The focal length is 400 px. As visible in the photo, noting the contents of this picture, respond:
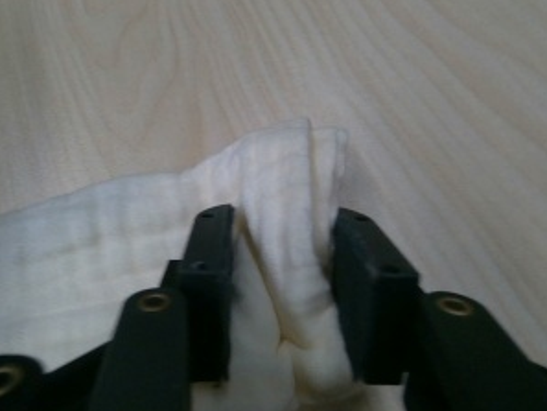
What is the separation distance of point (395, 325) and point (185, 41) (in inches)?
5.03

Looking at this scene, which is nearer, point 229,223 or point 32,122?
point 229,223

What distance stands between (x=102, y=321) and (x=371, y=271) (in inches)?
2.29

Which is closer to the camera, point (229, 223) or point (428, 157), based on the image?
point (229, 223)

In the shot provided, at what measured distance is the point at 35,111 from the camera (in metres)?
0.138

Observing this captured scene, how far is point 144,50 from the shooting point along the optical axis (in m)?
0.149

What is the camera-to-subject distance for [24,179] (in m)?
0.126

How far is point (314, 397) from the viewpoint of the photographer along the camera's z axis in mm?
83

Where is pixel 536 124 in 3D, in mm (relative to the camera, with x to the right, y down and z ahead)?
(84, -26, 135)

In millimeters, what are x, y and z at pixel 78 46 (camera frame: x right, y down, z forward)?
(-76, -62, 150)

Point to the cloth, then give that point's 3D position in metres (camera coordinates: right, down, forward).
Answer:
(17, 266), at (-0.060, 0.014, 0.089)

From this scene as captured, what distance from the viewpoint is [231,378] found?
77 mm

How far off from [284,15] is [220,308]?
0.126m

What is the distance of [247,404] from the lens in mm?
78

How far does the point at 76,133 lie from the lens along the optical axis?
13.4 cm

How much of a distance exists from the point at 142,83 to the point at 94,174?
39 mm

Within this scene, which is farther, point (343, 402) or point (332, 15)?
point (332, 15)

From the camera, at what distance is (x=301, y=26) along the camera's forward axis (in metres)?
0.153
